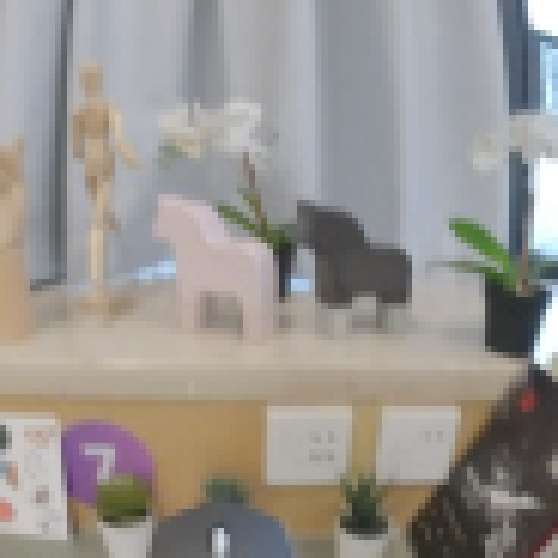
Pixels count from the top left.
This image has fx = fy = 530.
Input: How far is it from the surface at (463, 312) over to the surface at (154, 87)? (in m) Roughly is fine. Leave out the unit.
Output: 0.61
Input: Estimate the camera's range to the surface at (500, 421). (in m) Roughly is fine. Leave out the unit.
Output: 0.52
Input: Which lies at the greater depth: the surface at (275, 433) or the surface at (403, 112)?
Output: surface at (403, 112)
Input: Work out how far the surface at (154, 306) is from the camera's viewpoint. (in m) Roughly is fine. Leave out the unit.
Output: 0.71
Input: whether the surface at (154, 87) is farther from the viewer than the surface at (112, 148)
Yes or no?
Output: yes
